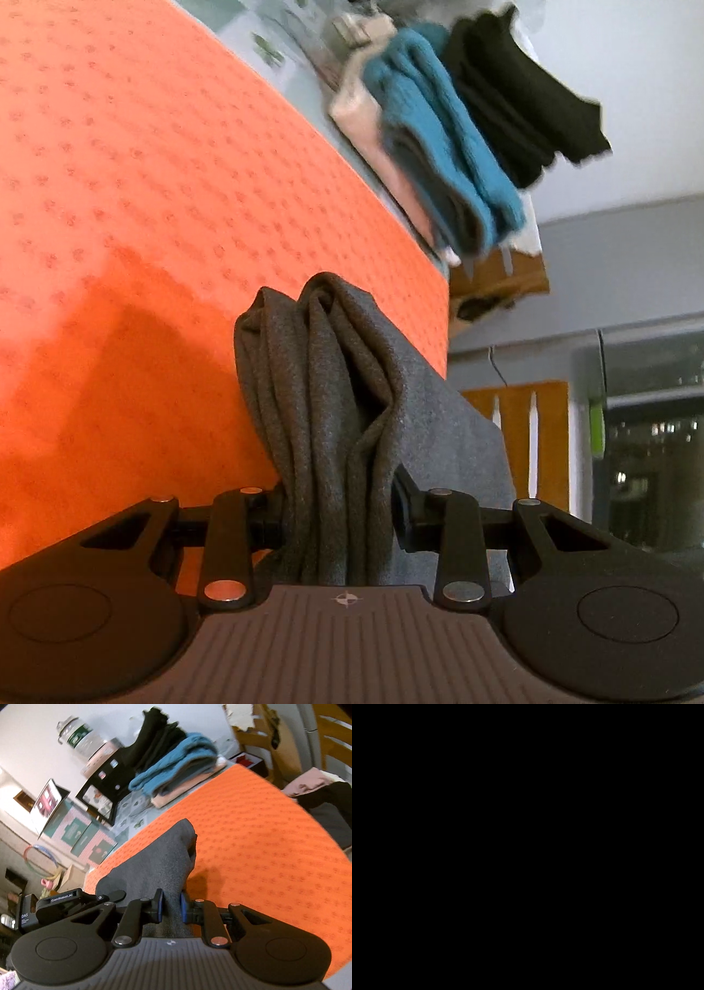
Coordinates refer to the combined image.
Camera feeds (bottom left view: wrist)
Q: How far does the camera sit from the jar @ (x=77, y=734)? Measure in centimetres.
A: Roughly 66 centimetres.
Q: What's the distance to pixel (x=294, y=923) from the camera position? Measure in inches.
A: Roughly 7 inches.
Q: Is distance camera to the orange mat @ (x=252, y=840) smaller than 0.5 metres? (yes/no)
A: Yes.
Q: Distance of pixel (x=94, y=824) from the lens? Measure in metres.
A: Roughly 0.61 metres.
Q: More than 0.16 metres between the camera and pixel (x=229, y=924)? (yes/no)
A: No.
